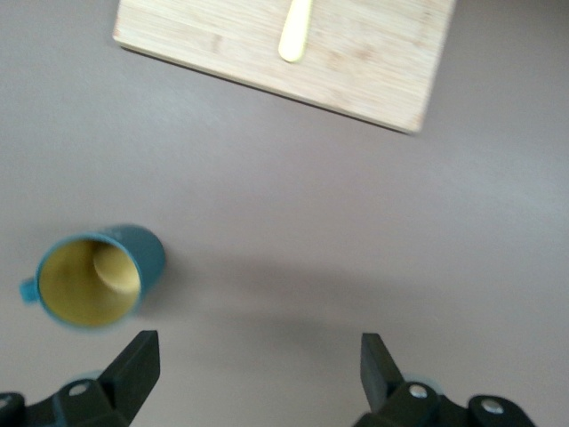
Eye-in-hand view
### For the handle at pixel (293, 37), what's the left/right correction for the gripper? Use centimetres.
2.0 centimetres right, approximately.

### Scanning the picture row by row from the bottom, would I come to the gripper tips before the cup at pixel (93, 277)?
Yes.

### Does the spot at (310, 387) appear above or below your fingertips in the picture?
The spot at (310, 387) appears below the fingertips in the picture.

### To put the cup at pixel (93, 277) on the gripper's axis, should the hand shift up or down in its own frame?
Move the gripper down.

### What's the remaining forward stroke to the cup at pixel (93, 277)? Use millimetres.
That'd be 190 millimetres.

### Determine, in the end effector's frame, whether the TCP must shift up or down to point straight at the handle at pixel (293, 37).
Go up.

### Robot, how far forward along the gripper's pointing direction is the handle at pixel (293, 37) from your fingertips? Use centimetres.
Approximately 21.5 centimetres.

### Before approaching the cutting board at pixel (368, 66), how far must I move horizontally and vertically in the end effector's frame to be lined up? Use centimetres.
Go 10.2 centimetres right and 19.6 centimetres up.

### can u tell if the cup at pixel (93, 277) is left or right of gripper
The answer is left.

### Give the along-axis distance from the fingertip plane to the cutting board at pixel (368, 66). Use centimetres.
The cutting board at pixel (368, 66): 23.2 centimetres.

